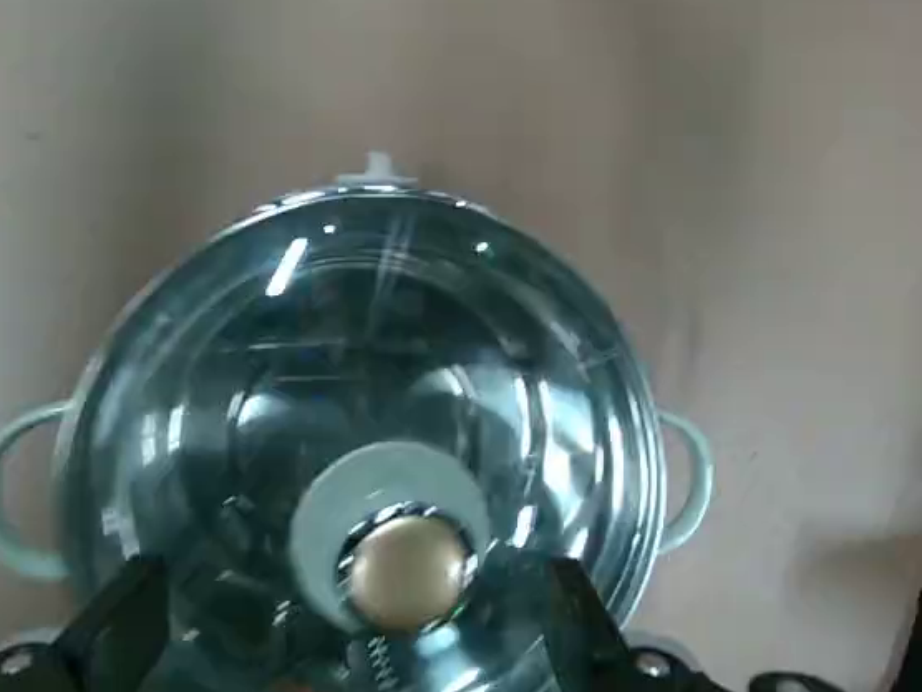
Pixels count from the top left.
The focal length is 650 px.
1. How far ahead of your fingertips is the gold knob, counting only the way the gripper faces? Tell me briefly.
About 38 millimeters along the axis.
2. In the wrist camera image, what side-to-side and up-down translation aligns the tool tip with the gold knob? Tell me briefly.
The offset is 10 millimeters right and 19 millimeters down.
